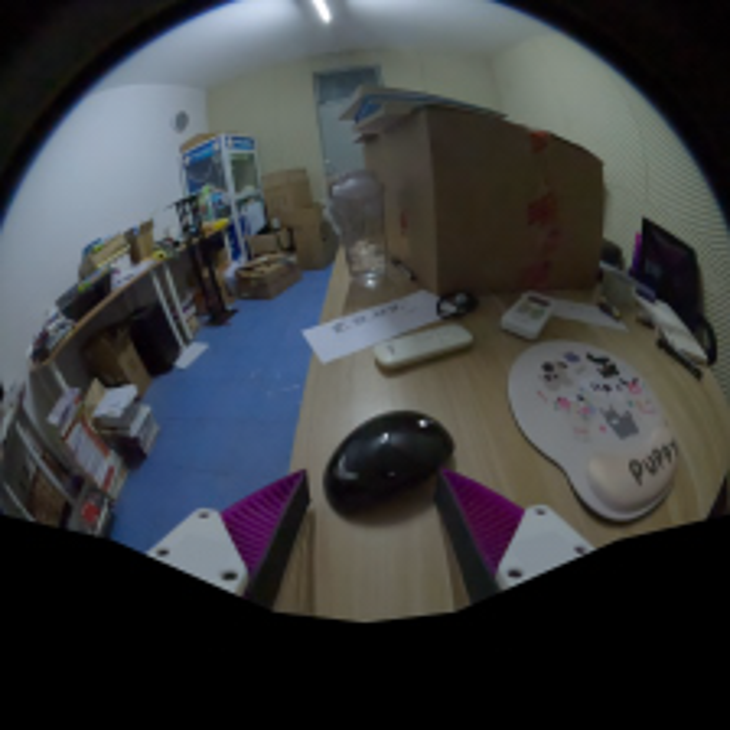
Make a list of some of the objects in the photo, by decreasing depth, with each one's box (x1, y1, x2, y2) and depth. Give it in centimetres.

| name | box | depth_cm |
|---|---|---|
| large brown cardboard box | [287, 205, 339, 270] | 280.1 |
| large brown cardboard box | [248, 228, 290, 257] | 273.7 |
| large brown cardboard box | [261, 169, 313, 225] | 259.9 |
| large brown cardboard box | [238, 261, 300, 300] | 242.9 |
| large brown cardboard box | [130, 222, 153, 264] | 153.7 |
| clear plastic pitcher | [329, 169, 388, 287] | 41.9 |
| white paper sheet | [548, 297, 626, 332] | 38.9 |
| white paper sheet | [303, 290, 440, 365] | 37.8 |
| white electronic device | [502, 293, 554, 339] | 35.3 |
| large brown cardboard box | [365, 104, 603, 293] | 34.8 |
| white remote control | [375, 323, 473, 368] | 31.8 |
| black computer mouse | [323, 411, 453, 512] | 19.3 |

